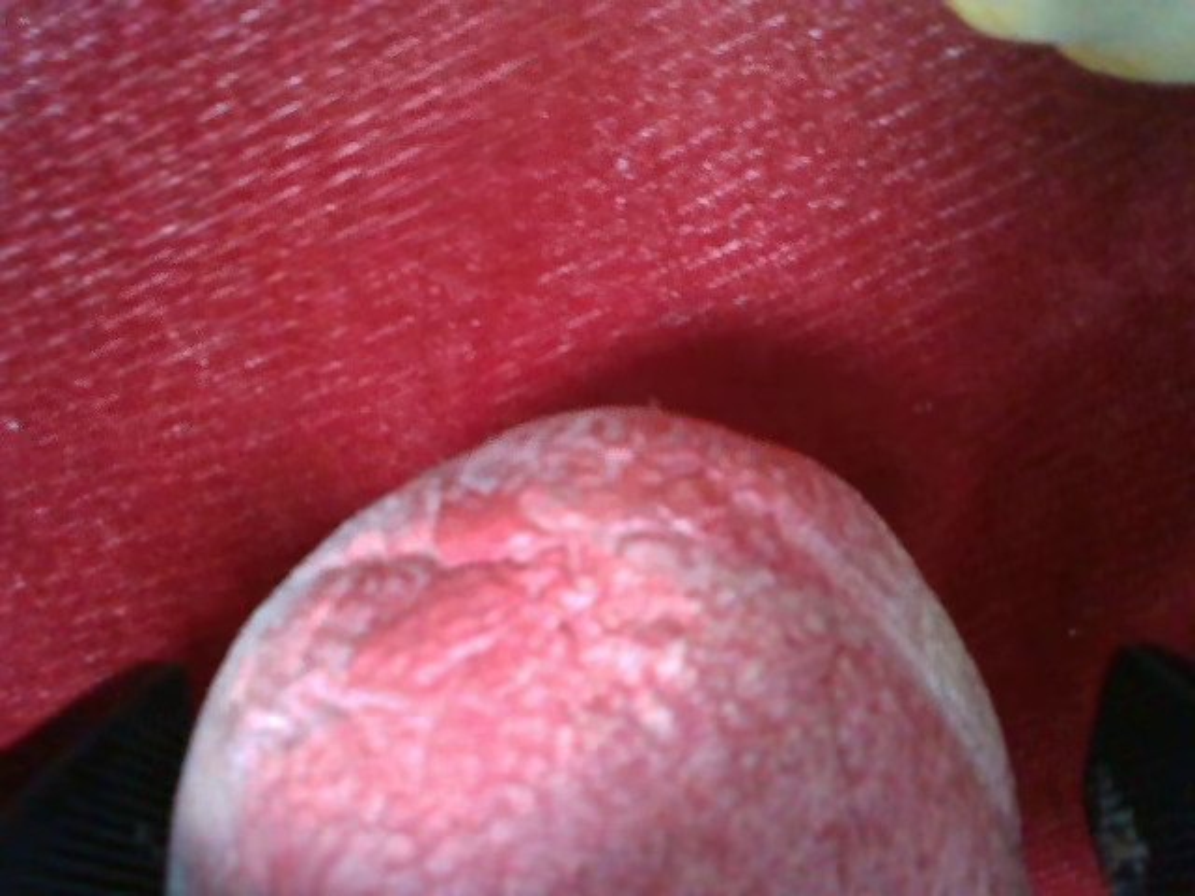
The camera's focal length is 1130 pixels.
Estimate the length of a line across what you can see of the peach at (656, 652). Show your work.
True size ≈ 6.1 cm
Edges: (230, 652), (966, 652)
Size in the image = 966 - 230 = 736 px
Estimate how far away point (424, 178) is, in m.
0.113
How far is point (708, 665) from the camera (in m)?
0.076
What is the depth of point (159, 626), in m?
0.128
